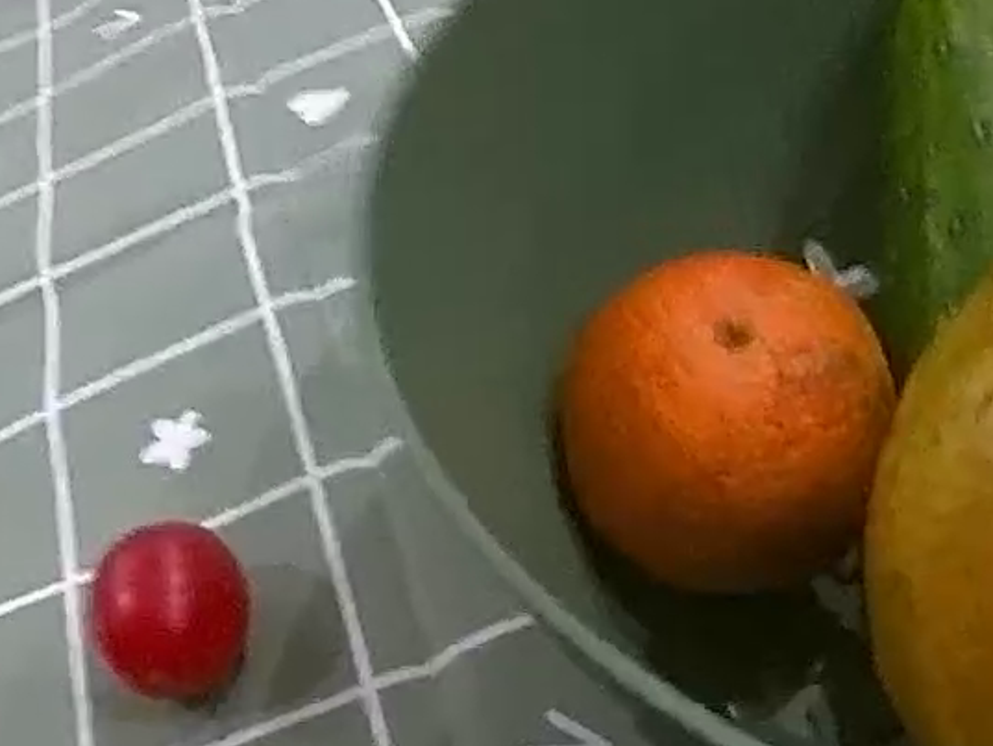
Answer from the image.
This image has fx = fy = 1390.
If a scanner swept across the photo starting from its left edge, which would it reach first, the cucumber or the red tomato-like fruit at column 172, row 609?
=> the red tomato-like fruit
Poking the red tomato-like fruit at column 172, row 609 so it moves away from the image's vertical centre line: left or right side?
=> right
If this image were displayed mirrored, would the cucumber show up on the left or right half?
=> left
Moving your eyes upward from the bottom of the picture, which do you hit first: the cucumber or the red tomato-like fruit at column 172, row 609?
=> the red tomato-like fruit
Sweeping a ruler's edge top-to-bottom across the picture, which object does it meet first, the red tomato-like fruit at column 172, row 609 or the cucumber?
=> the cucumber
